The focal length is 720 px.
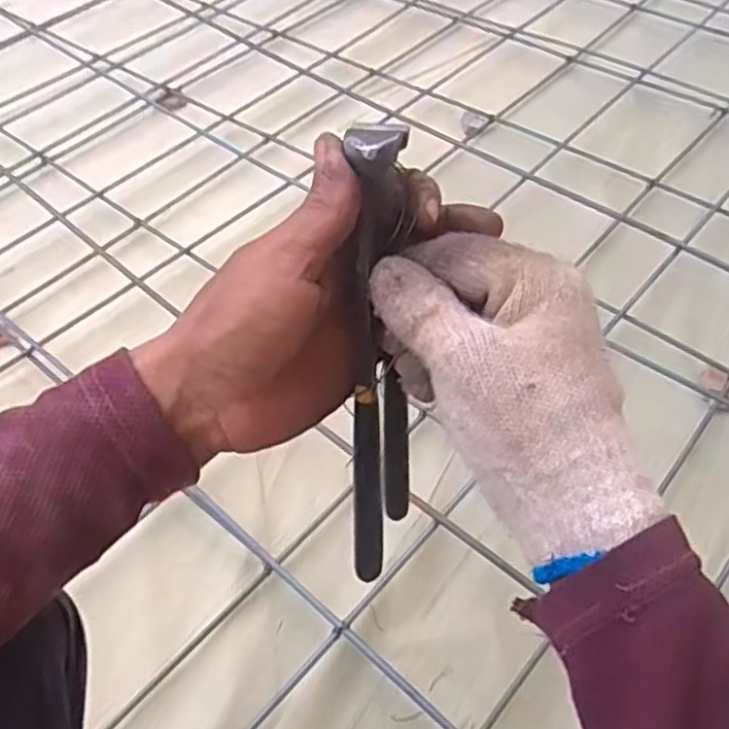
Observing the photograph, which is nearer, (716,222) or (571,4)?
(716,222)

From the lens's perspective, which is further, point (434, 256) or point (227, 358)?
point (434, 256)

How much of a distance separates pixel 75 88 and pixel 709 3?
122.6 centimetres

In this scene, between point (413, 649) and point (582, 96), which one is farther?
point (582, 96)

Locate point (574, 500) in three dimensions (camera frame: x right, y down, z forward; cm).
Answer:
(7.1, 4.6, 24.4)

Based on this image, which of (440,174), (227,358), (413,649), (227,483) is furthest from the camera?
(440,174)

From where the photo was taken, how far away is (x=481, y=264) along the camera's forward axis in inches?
11.02

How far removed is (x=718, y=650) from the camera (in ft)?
0.744

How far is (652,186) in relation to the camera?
1072 millimetres

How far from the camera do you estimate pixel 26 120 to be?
1.260 meters

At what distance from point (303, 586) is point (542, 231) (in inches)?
26.17

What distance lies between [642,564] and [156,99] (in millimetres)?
1269

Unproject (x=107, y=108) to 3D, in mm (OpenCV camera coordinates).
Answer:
(-454, -452, 1270)

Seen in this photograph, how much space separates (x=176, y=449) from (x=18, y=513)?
60 mm

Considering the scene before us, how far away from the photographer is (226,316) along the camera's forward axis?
0.258m

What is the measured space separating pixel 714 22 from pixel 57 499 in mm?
1471

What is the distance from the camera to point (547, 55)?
1.319m

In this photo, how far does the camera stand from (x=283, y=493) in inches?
31.12

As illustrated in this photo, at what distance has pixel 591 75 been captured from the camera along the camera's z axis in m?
1.268

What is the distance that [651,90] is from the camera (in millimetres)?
1205

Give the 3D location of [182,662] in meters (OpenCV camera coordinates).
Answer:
(-0.170, 0.278, 0.672)

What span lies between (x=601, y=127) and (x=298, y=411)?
1056 millimetres

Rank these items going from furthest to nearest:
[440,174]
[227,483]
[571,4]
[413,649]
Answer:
[571,4], [440,174], [227,483], [413,649]
